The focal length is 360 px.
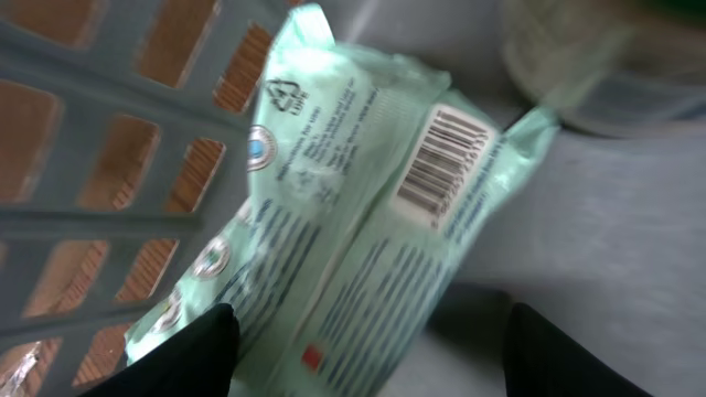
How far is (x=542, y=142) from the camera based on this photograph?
91mm

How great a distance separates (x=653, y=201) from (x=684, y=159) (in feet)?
0.038

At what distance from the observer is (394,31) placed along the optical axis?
0.110m

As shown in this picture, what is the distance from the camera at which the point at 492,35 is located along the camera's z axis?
9.9 centimetres

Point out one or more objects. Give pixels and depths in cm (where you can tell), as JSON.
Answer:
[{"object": "pale green packet", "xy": [343, 210]}, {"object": "blurred round container", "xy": [601, 66], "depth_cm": 5.5}]

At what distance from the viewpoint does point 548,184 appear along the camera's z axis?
0.309 feet

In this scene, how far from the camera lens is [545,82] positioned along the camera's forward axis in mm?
74

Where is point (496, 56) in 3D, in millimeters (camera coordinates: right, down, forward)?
(40, -40, 99)

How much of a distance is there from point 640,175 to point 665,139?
0.033ft

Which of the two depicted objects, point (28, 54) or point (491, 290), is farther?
point (491, 290)

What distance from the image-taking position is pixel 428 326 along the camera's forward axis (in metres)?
0.107

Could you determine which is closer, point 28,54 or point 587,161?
point 28,54

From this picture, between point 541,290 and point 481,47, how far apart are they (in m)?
0.069

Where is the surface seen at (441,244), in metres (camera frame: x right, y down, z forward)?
(0.019, 0.010, 0.080)

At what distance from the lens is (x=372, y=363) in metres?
0.081

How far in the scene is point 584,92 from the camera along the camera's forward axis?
0.216 feet

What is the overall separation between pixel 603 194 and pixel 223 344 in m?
0.099
